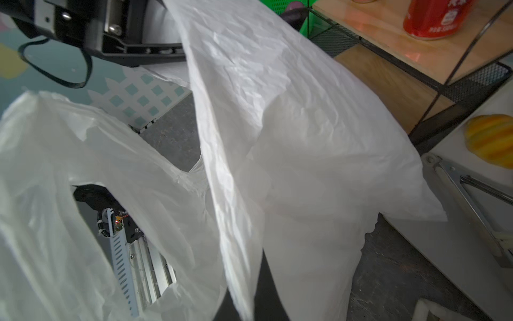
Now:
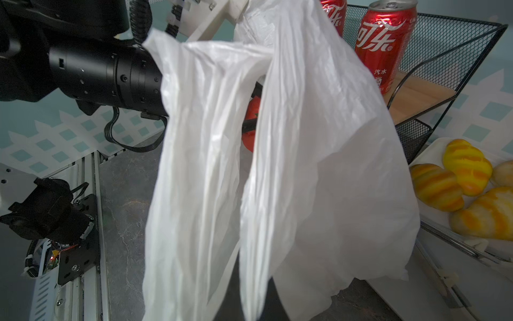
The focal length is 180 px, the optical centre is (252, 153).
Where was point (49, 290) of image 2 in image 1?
[122, 247]
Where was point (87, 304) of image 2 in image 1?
[154, 257]
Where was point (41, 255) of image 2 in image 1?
[108, 219]
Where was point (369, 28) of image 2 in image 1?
out of view
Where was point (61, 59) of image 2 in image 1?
moved
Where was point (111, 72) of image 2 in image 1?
moved
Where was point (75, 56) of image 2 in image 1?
moved
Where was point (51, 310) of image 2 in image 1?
[127, 261]
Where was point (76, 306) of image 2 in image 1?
[145, 259]
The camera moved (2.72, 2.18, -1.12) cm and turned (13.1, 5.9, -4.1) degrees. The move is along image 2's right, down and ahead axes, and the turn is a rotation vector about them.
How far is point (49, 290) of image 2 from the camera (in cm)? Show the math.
Same point in image 1: (122, 247)
Lens distortion: small, but non-square pixels can throw off triangulation
Depth by eye ≈ 34.4 cm
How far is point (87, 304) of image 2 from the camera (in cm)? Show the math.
Same point in image 1: (154, 257)
Lens distortion: small, but non-square pixels can throw off triangulation
Depth by eye ≈ 32.3 cm
